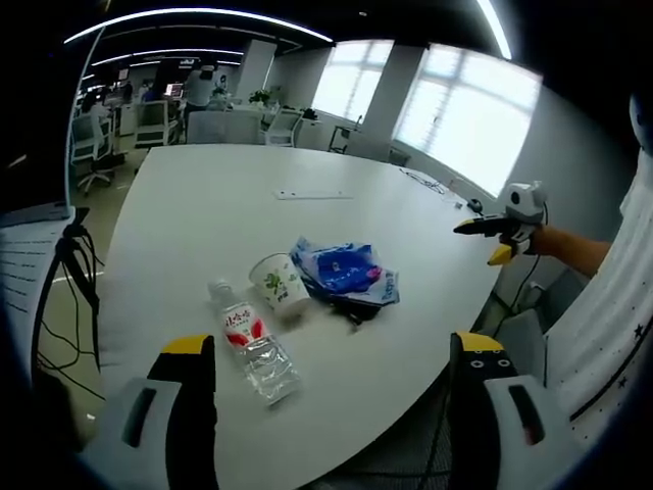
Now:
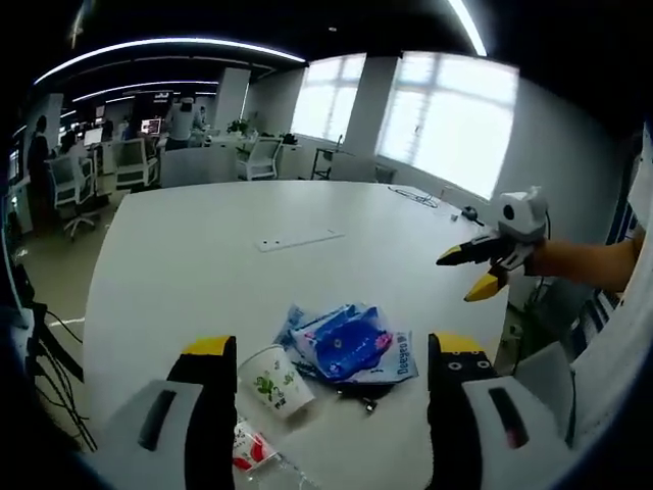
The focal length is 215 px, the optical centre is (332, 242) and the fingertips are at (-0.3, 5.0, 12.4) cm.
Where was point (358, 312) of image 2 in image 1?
[355, 247]
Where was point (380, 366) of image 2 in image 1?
[368, 291]
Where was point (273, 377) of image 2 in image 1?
[281, 274]
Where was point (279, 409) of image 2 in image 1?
[280, 302]
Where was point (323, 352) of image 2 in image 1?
[323, 268]
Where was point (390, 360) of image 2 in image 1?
[377, 289]
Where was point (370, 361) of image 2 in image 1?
[361, 286]
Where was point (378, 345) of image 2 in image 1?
[368, 275]
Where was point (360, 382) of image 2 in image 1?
[350, 298]
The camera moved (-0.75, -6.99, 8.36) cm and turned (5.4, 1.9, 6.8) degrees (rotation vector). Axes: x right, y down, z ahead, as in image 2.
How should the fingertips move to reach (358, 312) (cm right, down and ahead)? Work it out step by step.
In image 1: (355, 247)
Lens distortion: small
With the camera's turn undone = (355, 247) rotated by (-5.4, -1.9, -6.8) degrees = (350, 265)
Disparity in y = 265 - 312 = -47 px
Pixels from centre = 265 - 242 = 23 px
Depth = (focal length · move down - pixels from centre · move ahead) / disparity = (215 · (-6.99) - 23 · 8.36) / (-47) = (-1502.85 - 192.28) / (-47) = -1695.13 / (-47) = 36.1 cm
Right of the camera ≈ 4.6 cm
Down from the camera ≈ 12.3 cm
From the fingertips = (right, down, depth) - fingertips = (4.6, 12.3, 36.1) - (-0.3, 5.0, 12.4) = (4.9, 7.3, 23.7) cm
Would closing now pinch that exact spot? no
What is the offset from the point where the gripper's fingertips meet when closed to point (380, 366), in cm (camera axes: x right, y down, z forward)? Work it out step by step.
In image 1: (368, 291)
Lens distortion: too large to triangulate
Estimated depth ≈ 27.1 cm
Right of the camera ≈ 6.9 cm
Down from the camera ≈ 18.2 cm
From the fingertips = (right, down, depth) - fingertips = (6.9, 18.2, 27.1) - (-0.3, 5.0, 12.4) = (7.2, 13.2, 14.7) cm
Would closing now pinch that exact spot? no
